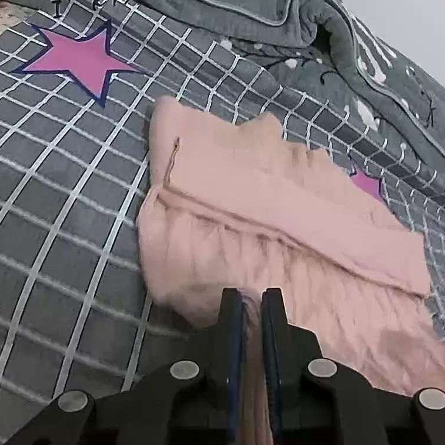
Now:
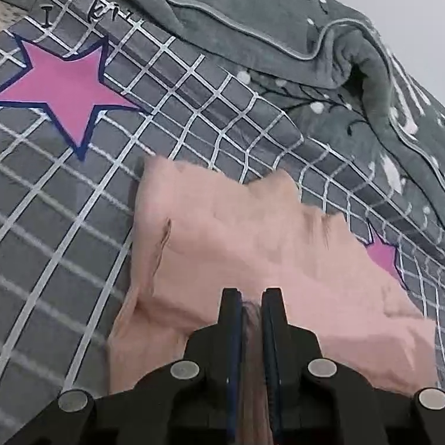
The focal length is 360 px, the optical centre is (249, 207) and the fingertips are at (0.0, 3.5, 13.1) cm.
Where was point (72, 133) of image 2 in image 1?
[92, 89]
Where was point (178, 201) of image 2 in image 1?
[183, 129]
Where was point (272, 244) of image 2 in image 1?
[264, 165]
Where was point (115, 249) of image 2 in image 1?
[136, 165]
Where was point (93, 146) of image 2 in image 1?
[110, 97]
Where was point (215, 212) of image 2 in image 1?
[215, 139]
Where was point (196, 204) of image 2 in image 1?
[198, 133]
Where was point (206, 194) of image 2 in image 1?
[205, 126]
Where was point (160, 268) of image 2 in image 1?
[174, 169]
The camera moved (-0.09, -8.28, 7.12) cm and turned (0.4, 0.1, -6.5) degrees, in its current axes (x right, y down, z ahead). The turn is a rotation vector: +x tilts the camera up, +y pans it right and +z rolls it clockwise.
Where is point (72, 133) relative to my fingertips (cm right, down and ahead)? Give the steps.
In image 1: (92, 89)
Lens distortion: too large to triangulate
Depth by eye ≈ 29.8 cm
Right of the camera ≈ -16.2 cm
Down from the camera ≈ -6.8 cm
From the fingertips = (right, down, depth) - fingertips = (-16.2, -6.8, 29.8) - (0.0, 3.5, 13.1) = (-16.2, -10.3, 16.7) cm
Between the fingers? no
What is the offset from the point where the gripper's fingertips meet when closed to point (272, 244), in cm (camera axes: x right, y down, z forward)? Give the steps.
In image 1: (264, 165)
Lens distortion: small
Corrected for the turn = (264, 165) rotated by (-0.4, -0.1, 6.5) degrees = (268, 169)
Parallax in y = 169 - 244 = -75 px
Pixels from centre = 169 - 207 = -38 px
Depth = (focal length * move down - pixels from centre * move ahead) / parallax = (360 * (-8.28) - (-38) * 7.12) / (-75) = (-2980.8 - (-270.56)) / (-75) = -2710.24 / (-75) = 36.1 cm
Right of the camera = (x - centre x) * depth / focal length = (272 - 249) * 36.1 / 360 = 2.3 cm
Down from the camera = (y - centre y) * depth / focal length = (244 - 207) * 36.1 / 360 = 3.7 cm
From the fingertips = (right, down, depth) - fingertips = (2.3, 3.7, 36.1) - (0.0, 3.5, 13.1) = (2.3, 0.2, 23.0) cm
Between the fingers? no
